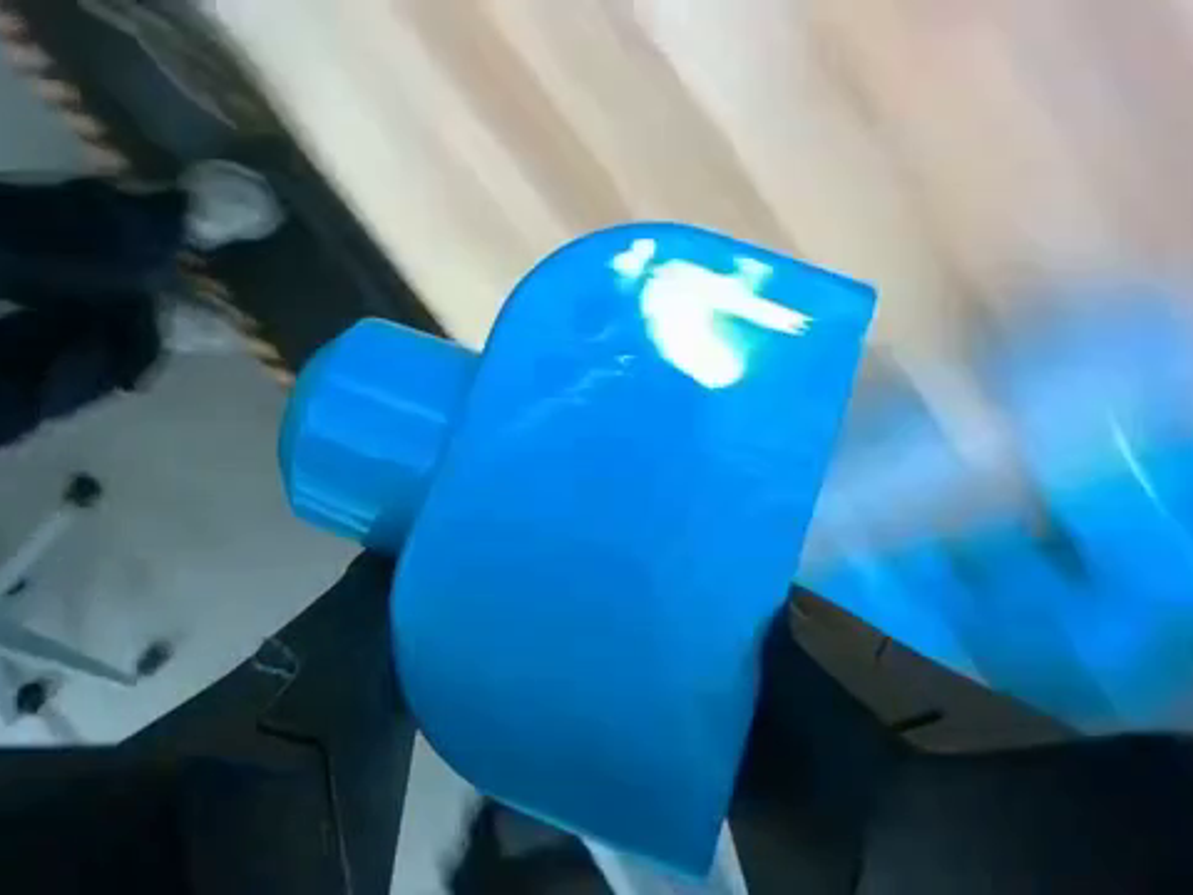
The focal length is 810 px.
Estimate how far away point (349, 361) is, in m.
0.090
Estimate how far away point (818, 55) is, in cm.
29.4
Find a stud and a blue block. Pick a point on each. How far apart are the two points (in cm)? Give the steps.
Stud: at (364, 428), depth ≈ 8.8 cm
Blue block: at (607, 498), depth ≈ 8.2 cm
Offset across the image ≈ 2.7 cm
Depth offset = 8.8 − 8.2 = 0.6 cm
Total distance = √(offset across the image² + depth offset²) = √(2.7² + 0.6²) = 2.8 cm
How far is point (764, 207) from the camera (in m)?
0.319
